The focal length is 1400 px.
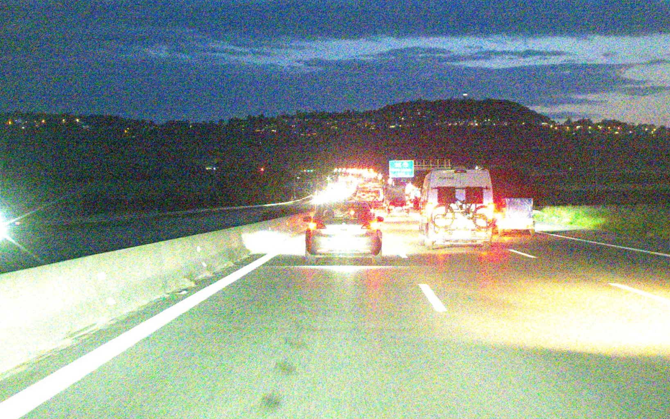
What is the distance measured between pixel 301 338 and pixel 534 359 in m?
2.93

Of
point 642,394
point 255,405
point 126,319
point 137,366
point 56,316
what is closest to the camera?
point 255,405

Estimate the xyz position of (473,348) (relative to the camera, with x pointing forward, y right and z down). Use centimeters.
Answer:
(1420, 140, 140)

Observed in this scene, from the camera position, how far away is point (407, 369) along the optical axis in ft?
40.7

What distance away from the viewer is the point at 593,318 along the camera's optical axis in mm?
17643

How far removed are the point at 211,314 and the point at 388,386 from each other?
7144 millimetres

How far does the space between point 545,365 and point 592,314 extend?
18.4 ft

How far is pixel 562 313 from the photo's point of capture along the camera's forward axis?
1842cm

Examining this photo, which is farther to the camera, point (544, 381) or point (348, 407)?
point (544, 381)

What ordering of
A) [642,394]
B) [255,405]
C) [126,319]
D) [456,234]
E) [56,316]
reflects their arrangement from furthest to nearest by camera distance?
[456,234], [126,319], [56,316], [642,394], [255,405]

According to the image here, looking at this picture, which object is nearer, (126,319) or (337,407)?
(337,407)

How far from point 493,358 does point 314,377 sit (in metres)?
2.29

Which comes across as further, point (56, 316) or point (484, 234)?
point (484, 234)

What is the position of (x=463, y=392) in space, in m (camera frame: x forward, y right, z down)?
(10.98, 1.01, 1.42)

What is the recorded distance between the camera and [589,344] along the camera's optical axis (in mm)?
14609

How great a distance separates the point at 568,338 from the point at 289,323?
349 cm

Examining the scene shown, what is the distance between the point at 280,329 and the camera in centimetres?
1613

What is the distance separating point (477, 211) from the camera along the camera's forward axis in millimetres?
40527

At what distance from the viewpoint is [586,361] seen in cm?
1320

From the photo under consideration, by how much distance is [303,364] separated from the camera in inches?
501

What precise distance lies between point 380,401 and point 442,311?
27.1ft

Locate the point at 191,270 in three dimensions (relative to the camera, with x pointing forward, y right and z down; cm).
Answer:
(2448, -251, 106)

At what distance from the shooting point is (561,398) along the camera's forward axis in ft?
35.5
